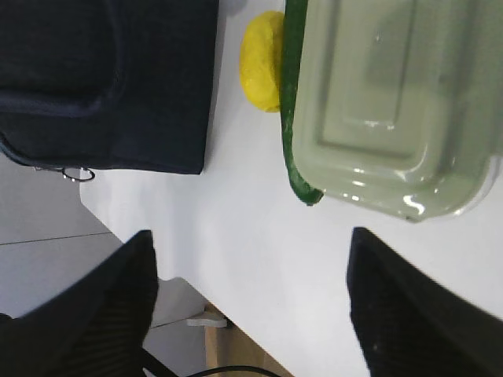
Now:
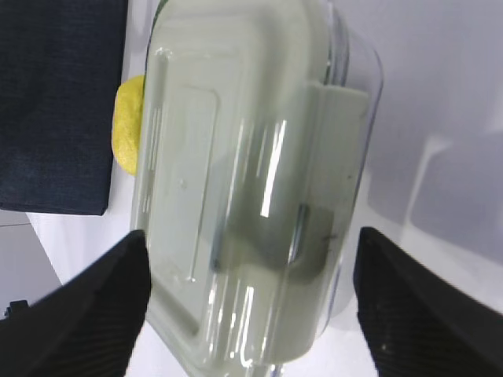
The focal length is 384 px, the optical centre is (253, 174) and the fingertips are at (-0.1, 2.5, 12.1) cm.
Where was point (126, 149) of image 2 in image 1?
[258, 77]
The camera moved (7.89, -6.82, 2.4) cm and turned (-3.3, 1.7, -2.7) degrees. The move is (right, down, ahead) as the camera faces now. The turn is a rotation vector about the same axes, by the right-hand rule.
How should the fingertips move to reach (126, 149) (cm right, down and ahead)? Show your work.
Match in image 1: (258, 77)
Lens distortion: small
Without the rotation = (258, 77) rotated by (3.3, -1.7, 2.7) degrees = (252, 53)
Disparity in x = 252 − 126 = 126 px
Pixels from centre = 252 − 253 = -1 px
Depth = (focal length × move right − pixels from centre × move ahead) ÷ disparity = (384 × 7.89 − (-1) × 2.4) ÷ 126 = (3029.76 − (-2.4)) ÷ 126 = 3032.16 ÷ 126 = 24.1 cm
Right of the camera = (x − centre x) × depth ÷ focal length = (126 − 253) × 24.1 ÷ 384 = -8.0 cm
Down from the camera = (y − centre y) × depth ÷ focal length = (149 − 174) × 24.1 ÷ 384 = -1.6 cm
Offset = (right, down, depth) − fingertips = (-8.0, -1.6, 24.1) − (-0.1, 2.5, 12.1) = (-7.9, -4.1, 12.0) cm
Between the fingers? no
